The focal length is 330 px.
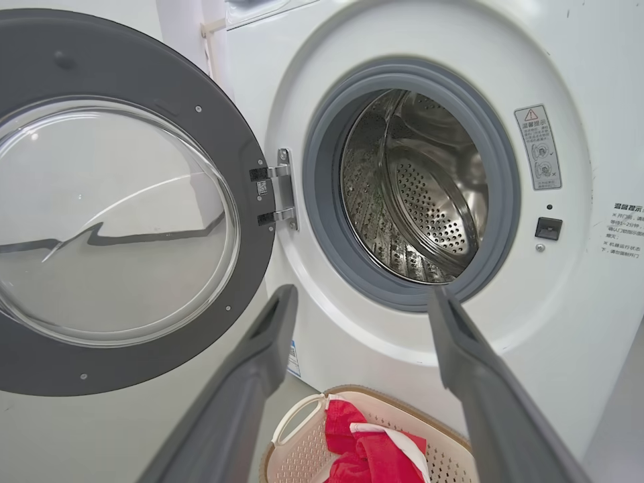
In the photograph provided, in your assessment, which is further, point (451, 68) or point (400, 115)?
point (400, 115)

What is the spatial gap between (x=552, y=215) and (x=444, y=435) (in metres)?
0.345

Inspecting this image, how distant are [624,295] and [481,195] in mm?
429

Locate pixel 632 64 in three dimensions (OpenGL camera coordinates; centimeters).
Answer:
(23.4, 13.4, -21.9)

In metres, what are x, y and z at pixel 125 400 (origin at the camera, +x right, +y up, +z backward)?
(-0.449, -0.365, -0.784)

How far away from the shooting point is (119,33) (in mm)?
372

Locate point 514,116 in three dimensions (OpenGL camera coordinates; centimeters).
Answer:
(18.7, 12.2, -30.1)

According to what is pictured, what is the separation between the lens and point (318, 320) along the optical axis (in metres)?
0.605

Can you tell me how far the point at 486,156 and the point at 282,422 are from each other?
44.7cm

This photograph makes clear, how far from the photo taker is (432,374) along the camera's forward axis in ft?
1.496

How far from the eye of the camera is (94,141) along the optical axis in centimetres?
37.8

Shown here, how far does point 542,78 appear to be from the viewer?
0.271 m

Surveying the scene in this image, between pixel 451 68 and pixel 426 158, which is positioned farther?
pixel 426 158

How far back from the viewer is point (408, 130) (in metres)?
0.692

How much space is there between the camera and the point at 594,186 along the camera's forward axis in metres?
0.261

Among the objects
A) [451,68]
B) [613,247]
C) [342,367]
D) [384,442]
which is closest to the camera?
[613,247]

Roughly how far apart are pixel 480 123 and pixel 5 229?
19.76 inches

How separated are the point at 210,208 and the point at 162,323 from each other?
0.180 meters

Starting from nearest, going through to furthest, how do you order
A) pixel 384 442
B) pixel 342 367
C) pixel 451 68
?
pixel 451 68
pixel 384 442
pixel 342 367

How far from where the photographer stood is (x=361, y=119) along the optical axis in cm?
53.3

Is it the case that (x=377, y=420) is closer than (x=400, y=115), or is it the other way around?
(x=377, y=420)

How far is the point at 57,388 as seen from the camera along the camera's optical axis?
1.414 feet

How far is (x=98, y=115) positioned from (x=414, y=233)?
0.626 metres
